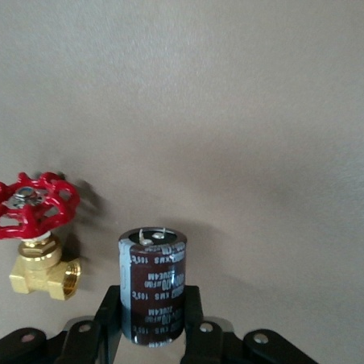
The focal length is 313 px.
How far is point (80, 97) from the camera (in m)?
0.171
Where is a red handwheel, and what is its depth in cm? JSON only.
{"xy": [26, 209], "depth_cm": 14.7}
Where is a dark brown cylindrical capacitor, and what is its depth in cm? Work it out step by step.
Position in the image: (154, 285)
Endpoints: (152, 227), (152, 346)
Span in pixels = 346 - 227 = 119 px
True span: about 5.3 cm
Depth = focal length * true span / span in pixels = 313 * 5.3 / 119 = 13.9 cm
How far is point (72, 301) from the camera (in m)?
0.210
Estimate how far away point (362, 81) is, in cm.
14.7
